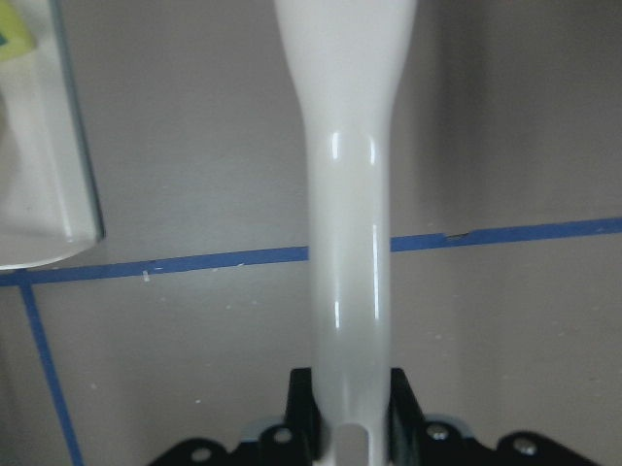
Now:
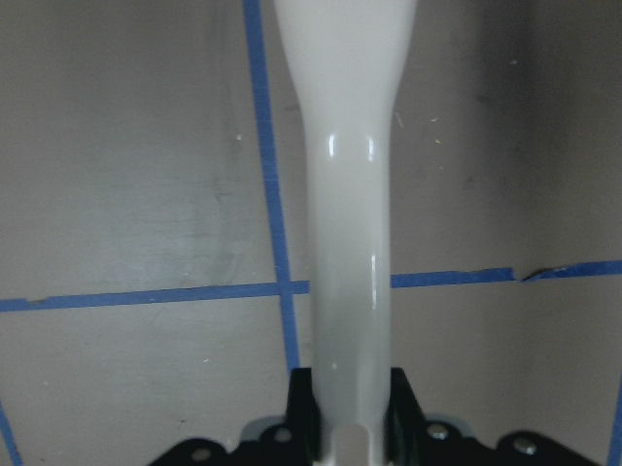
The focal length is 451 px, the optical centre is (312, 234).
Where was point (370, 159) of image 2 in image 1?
moved
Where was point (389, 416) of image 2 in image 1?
on the gripper
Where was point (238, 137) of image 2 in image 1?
out of view
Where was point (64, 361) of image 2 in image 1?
[468, 308]
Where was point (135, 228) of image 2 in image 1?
[602, 142]
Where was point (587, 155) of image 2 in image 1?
out of view
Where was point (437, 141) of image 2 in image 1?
out of view
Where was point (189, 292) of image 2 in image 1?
out of view
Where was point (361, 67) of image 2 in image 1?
moved
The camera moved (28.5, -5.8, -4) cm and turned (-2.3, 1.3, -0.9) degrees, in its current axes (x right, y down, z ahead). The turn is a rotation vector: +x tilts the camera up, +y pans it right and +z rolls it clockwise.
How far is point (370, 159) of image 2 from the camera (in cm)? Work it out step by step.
In image 1: it moved, so can't triangulate
Estimated depth ≈ 12.0 cm
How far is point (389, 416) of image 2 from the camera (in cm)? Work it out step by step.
In image 1: it moves with the camera, so can't triangulate
Estimated depth ≈ 13.4 cm
